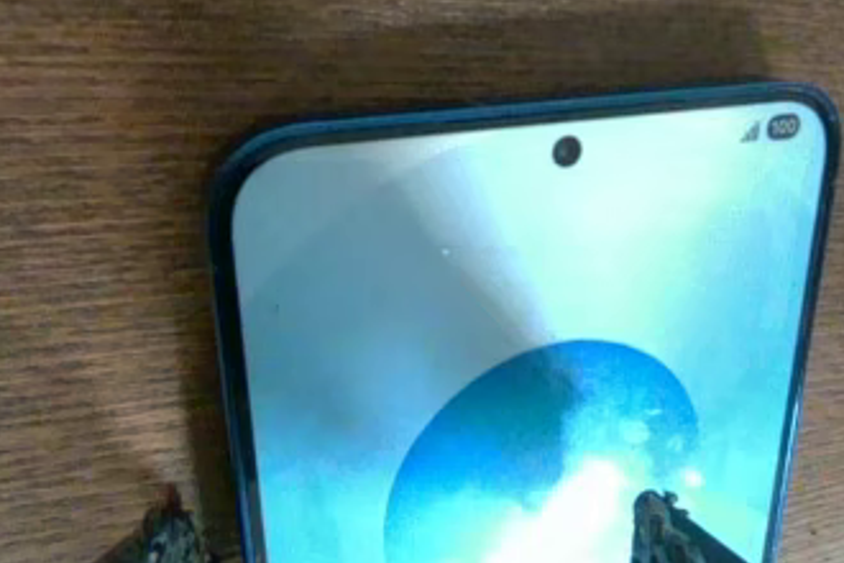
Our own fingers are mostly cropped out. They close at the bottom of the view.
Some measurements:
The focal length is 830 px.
Sideways adjustment for the phone near x=517, y=272 (meters)?

Maybe 0.012m right.

If the hand keeps moving straight where it points, how far until the fingertips are level with the phone near x=517, y=272 (meters)?

Estimated 0.011m.

Is the phone near x=517, y=272 higher or lower than the gripper's aim point in the wrist camera, and by what distance (meters)?

About 0.031m up.

